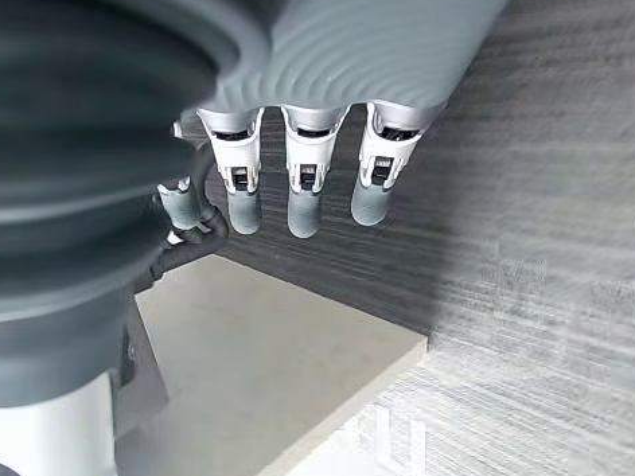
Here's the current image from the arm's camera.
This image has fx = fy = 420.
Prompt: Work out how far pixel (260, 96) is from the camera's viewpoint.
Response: 88 millimeters

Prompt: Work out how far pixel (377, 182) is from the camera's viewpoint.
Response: 196 millimeters

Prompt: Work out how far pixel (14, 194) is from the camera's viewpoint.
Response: 41 millimeters

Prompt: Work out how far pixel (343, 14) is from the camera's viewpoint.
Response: 68 millimeters

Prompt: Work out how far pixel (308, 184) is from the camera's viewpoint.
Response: 194 millimeters

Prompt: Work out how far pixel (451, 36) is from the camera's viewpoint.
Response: 93 millimeters

